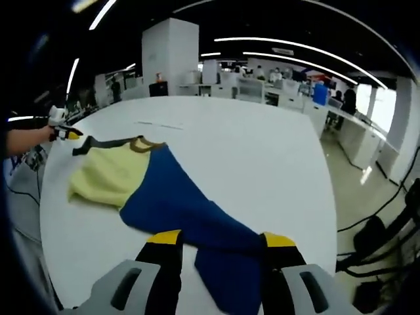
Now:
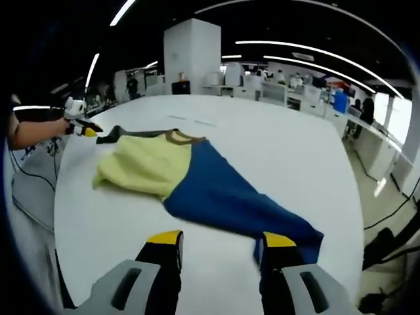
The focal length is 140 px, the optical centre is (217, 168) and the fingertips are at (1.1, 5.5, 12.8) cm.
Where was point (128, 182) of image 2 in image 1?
[93, 194]
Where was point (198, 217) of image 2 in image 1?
[149, 227]
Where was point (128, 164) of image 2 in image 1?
[94, 177]
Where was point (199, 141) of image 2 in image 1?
[159, 147]
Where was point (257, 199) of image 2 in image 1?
[203, 207]
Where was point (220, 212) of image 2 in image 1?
[167, 222]
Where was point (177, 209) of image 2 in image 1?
[131, 219]
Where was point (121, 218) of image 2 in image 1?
[89, 228]
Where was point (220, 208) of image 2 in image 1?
[167, 217]
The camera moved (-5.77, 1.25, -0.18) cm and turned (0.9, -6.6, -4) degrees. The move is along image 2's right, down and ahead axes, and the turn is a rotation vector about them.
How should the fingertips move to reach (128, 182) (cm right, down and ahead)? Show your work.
In image 1: (93, 194)
Lens distortion: too large to triangulate
Estimated depth ≈ 21.2 cm
Right of the camera ≈ -15.8 cm
Down from the camera ≈ 2.5 cm
From the fingertips = (right, down, depth) - fingertips = (-15.8, 2.5, 21.2) - (1.1, 5.5, 12.8) = (-16.9, -3.0, 8.4) cm
Would the fingertips close on that exact spot? no
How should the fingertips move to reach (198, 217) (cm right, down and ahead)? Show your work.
In image 1: (149, 227)
Lens distortion: too large to triangulate
Estimated depth ≈ 17.1 cm
Right of the camera ≈ -2.4 cm
Down from the camera ≈ 6.3 cm
From the fingertips = (right, down, depth) - fingertips = (-2.4, 6.3, 17.1) - (1.1, 5.5, 12.8) = (-3.5, 0.8, 4.3) cm
Would the fingertips close on that exact spot? no
